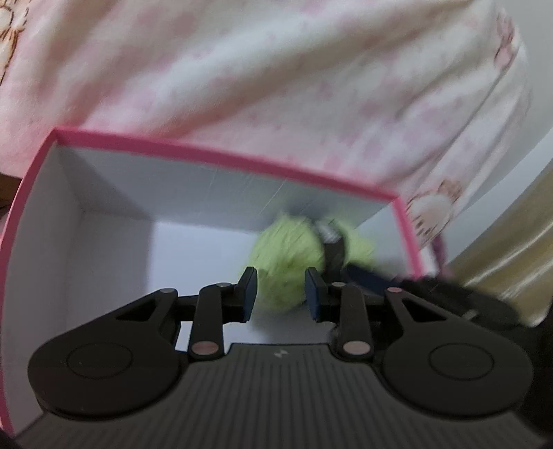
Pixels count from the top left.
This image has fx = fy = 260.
Prompt: Relative to the camera, is point x=301, y=160 farther off than point x=77, y=76?
[A] Yes
[B] No
Response: [A]

Prompt: What's the range from the camera to point x=239, y=116?
[A] 17.3 cm
[B] 11.3 cm
[C] 40.6 cm
[D] 26.5 cm
Response: [A]

Prompt: From this vantage point, how far off is point x=157, y=282?
[A] 19.7 cm
[B] 84.9 cm
[C] 40.9 cm
[D] 176.5 cm
Response: [A]

Prompt: I need to know which of point x=153, y=64 and point x=123, y=171 is farther from the camera.
[A] point x=153, y=64
[B] point x=123, y=171
Response: [B]

